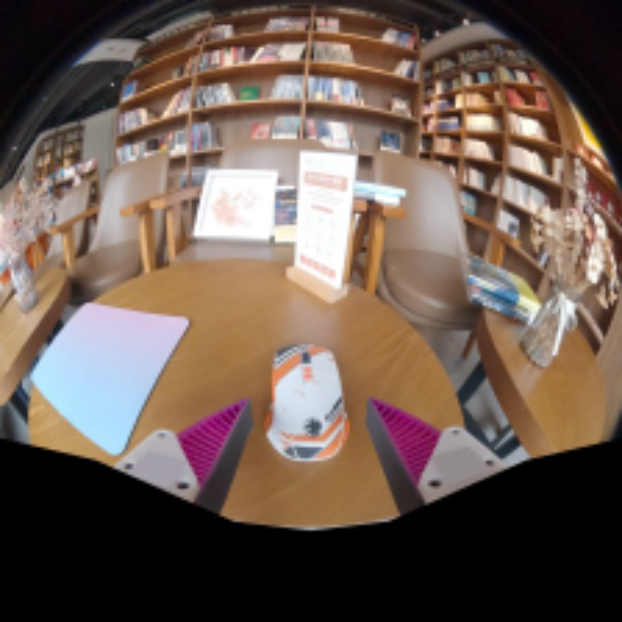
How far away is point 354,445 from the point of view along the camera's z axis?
187 mm

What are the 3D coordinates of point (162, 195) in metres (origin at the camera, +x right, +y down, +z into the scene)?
(-0.524, -0.402, 0.664)

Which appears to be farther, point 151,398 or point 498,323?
point 498,323

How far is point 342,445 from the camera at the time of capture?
18.7 centimetres

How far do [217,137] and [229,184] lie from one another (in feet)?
4.074

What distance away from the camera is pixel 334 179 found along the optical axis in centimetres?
28.4

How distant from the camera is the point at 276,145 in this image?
32.03 inches

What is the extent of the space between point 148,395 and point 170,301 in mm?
176

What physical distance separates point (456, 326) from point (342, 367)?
1.702ft

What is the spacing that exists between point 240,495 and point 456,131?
3422mm

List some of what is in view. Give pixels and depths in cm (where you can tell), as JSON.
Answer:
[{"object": "upright sign card", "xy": [326, 223], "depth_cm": 32.7}, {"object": "light blue mouse mat", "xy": [109, 370], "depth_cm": 20.6}, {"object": "side table", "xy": [520, 376]}, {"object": "white mouse", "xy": [306, 401], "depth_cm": 18.2}, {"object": "round wooden table", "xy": [251, 306], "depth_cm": 33.8}]

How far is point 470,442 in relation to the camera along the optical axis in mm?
79

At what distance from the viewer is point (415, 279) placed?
0.678 meters

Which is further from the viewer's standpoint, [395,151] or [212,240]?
[395,151]

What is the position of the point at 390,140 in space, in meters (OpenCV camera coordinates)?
(0.606, -1.305, 1.454)

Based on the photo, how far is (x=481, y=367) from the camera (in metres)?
0.551

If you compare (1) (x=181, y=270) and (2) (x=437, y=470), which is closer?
(2) (x=437, y=470)

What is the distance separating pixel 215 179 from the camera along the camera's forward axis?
0.780 metres
